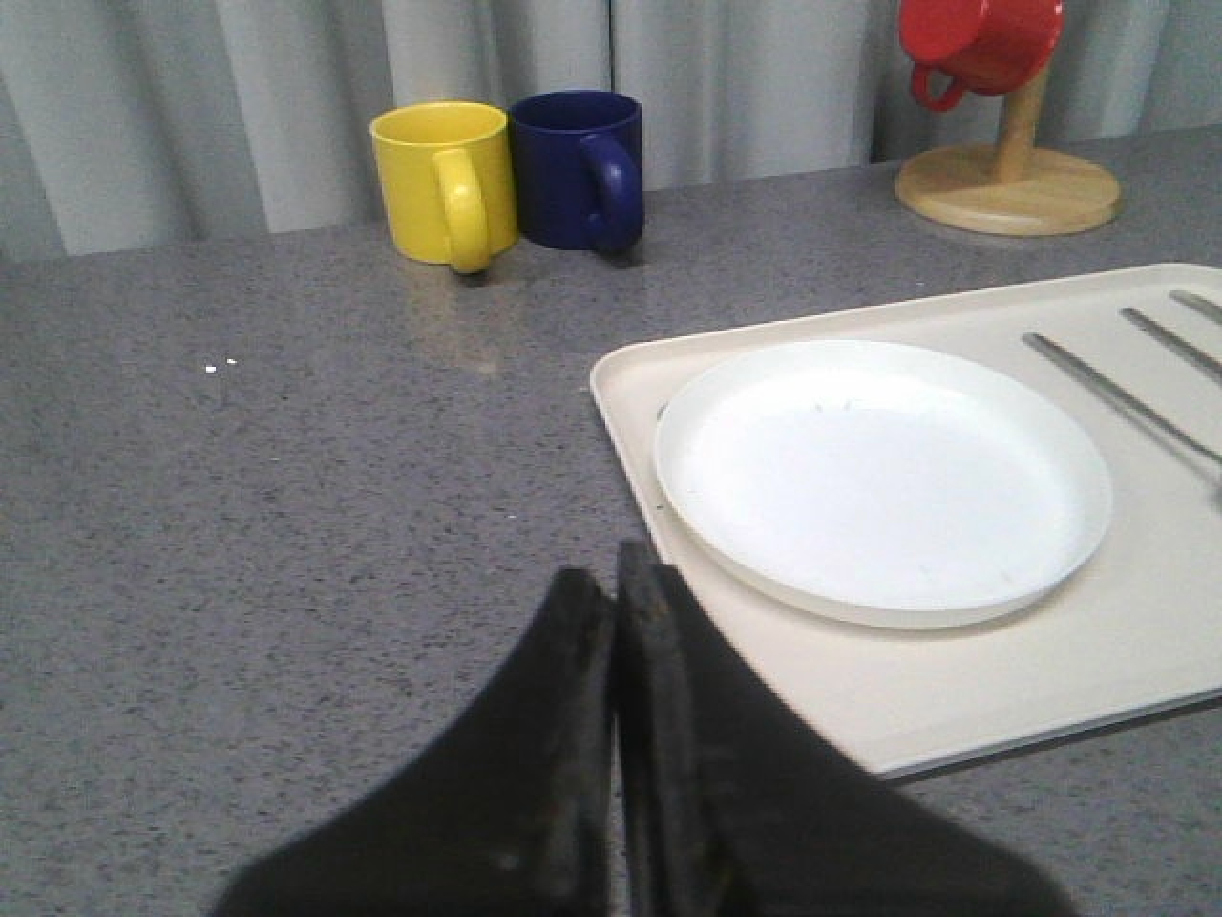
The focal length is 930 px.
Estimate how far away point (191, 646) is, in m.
0.352
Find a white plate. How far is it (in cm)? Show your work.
Pixel: (898, 482)
Edges: (658, 434), (1101, 532)
Apparent size = sqrt((1101 - 658)^2 + (532 - 434)^2) = 454 px
True size ≈ 18.2 cm
Distance from the camera = focal length * true size / apparent size = 930 * 18.2 / 454 = 37.3 cm
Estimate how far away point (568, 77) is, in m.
0.657
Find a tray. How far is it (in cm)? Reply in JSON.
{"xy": [1121, 644], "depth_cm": 33.4}
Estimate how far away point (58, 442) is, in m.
0.468
